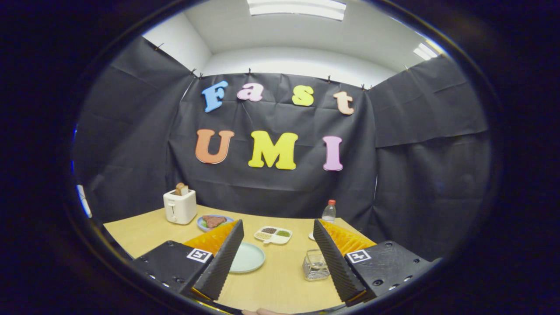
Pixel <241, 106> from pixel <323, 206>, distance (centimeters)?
Somewhere around 115.1 cm.

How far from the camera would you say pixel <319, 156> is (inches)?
The camera is 42.5 in from pixel <319, 156>.

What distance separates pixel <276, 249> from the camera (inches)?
The camera is 18.0 in from pixel <276, 249>.

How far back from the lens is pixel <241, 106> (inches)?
Close to 41.5 in.

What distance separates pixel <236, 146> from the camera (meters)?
Close to 1.030 m.

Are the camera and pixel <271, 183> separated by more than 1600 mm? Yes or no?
no

